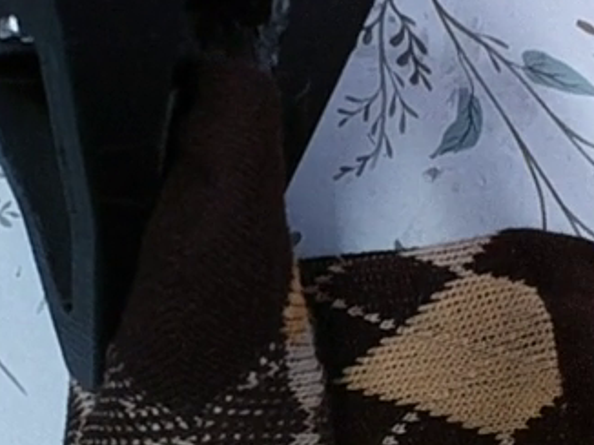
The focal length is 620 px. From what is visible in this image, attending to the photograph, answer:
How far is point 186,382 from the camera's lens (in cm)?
8.5

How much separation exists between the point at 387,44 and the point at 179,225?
111 millimetres

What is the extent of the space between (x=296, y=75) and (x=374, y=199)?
6.0cm

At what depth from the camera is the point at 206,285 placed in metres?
0.09

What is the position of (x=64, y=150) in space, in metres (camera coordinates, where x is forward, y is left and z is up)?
(0.079, 0.031, 0.010)

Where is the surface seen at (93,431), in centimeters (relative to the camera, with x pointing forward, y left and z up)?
(8.9, 3.0, -3.3)

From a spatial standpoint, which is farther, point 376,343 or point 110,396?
point 376,343

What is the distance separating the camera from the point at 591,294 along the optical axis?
12.0 cm

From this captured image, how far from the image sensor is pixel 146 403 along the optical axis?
8.5cm

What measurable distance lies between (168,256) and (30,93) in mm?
47

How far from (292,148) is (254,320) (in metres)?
0.03

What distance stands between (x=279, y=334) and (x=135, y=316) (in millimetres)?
21

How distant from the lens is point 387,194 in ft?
0.50

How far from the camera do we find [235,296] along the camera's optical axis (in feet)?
0.28

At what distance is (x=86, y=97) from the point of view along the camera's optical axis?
73 mm

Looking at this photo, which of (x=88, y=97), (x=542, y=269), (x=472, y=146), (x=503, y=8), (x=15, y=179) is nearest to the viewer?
(x=88, y=97)

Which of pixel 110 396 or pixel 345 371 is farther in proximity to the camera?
pixel 345 371

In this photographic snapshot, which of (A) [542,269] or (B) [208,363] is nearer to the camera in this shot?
(B) [208,363]

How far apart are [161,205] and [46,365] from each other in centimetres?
6.0

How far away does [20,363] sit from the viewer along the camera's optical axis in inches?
4.78

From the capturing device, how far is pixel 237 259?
0.09 m

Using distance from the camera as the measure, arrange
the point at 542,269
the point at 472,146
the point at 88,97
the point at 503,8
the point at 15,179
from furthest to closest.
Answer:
the point at 503,8
the point at 472,146
the point at 542,269
the point at 15,179
the point at 88,97

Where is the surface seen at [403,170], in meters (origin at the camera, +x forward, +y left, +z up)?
(0.156, -0.027, 0.013)
